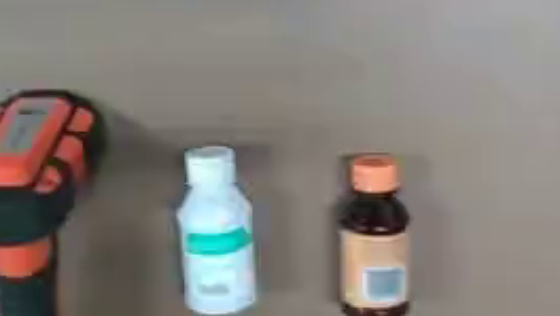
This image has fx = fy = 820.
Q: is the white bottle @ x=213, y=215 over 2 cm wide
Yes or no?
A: yes
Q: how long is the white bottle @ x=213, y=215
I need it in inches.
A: 4.1 in
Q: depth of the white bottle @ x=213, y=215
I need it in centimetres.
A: 49.7 cm
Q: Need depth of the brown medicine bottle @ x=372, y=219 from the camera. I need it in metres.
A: 0.500 m
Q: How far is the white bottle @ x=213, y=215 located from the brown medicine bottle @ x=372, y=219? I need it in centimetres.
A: 9.6 cm
